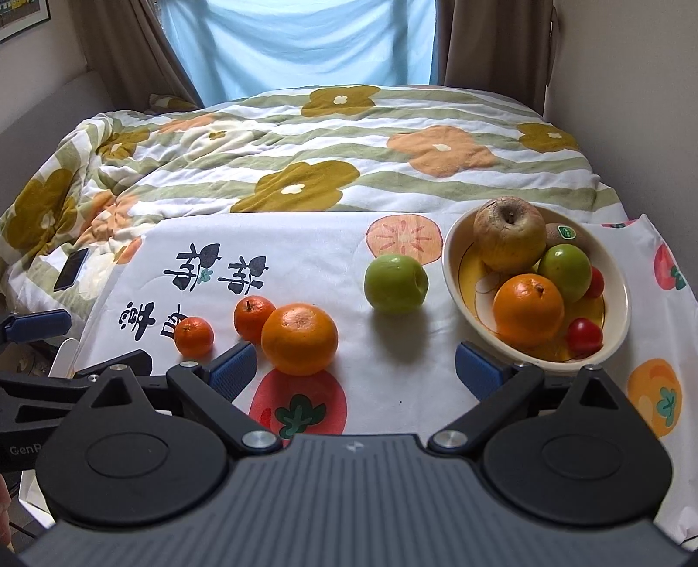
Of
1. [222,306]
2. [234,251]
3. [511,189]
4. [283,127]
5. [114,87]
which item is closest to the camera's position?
[222,306]

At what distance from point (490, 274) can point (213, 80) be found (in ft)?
5.45

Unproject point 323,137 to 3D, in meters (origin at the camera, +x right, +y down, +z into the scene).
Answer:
(-0.086, -0.377, 0.890)

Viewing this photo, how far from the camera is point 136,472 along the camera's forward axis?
0.04 m

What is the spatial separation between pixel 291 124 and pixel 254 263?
0.81m

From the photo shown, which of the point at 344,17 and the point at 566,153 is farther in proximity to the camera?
the point at 344,17

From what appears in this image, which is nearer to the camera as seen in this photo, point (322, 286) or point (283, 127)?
point (322, 286)

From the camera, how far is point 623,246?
31.5cm

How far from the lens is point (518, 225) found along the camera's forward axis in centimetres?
25.6

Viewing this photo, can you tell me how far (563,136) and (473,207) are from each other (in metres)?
0.56

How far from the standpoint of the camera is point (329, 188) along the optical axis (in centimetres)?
70.7

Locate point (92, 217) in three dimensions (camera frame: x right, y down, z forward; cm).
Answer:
(-78.4, -15.0, 73.8)

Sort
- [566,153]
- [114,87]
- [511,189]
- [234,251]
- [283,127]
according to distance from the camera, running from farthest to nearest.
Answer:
[114,87], [283,127], [566,153], [511,189], [234,251]

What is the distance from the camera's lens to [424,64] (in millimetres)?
1324

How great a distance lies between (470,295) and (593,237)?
0.17 m

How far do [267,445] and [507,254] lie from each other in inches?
10.14

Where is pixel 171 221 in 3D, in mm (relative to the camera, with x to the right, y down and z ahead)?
(-254, -64, 402)

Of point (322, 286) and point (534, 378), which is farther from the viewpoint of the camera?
point (322, 286)

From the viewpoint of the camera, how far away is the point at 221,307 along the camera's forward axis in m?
0.30

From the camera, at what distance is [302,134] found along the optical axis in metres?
0.94

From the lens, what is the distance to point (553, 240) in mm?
278

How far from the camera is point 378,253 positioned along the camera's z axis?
334 mm

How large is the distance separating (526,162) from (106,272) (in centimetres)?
110.6
